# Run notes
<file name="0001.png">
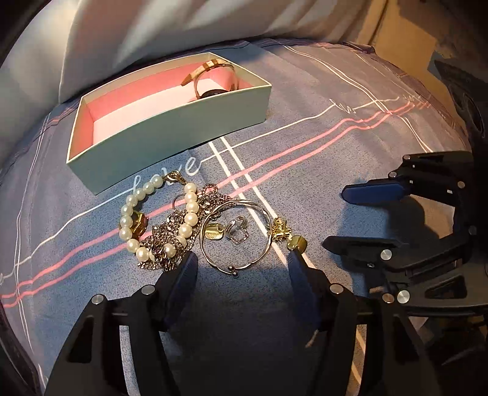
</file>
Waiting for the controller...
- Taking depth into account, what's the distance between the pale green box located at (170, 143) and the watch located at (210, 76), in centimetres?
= 17.8
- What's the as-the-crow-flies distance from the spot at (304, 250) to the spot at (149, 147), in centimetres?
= 14.9
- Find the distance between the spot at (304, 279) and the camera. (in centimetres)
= 8.8
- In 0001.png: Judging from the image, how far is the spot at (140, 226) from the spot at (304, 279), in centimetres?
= 11.5
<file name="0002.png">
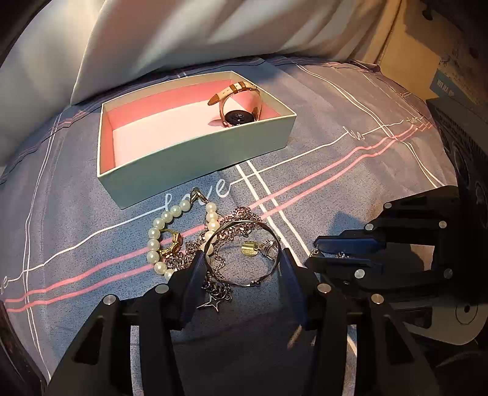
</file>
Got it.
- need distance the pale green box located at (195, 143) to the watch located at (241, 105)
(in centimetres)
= 16.3
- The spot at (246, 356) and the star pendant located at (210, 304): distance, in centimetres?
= 4.6
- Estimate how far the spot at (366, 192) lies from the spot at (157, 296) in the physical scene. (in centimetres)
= 21.6
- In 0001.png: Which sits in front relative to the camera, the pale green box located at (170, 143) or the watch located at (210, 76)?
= pale green box
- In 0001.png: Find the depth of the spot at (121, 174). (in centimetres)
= 14.1
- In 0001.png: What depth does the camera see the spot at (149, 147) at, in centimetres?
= 14.0
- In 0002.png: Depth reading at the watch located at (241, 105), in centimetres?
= 26.1
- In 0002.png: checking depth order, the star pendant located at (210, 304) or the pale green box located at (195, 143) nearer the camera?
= star pendant
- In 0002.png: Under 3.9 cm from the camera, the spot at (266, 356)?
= no
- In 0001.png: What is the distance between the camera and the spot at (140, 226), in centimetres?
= 12.2
